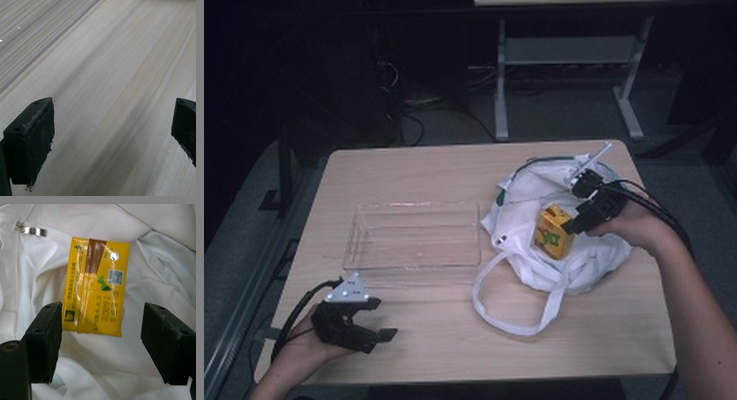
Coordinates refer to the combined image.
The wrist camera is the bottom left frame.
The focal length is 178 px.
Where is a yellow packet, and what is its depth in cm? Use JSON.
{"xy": [97, 286], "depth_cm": 11.4}
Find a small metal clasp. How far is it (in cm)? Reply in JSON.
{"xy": [30, 230], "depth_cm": 21.0}
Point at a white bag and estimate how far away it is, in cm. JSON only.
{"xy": [176, 265], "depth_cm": 21.5}
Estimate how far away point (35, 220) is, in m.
0.212
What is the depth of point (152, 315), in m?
0.093
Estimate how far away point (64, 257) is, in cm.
17.9
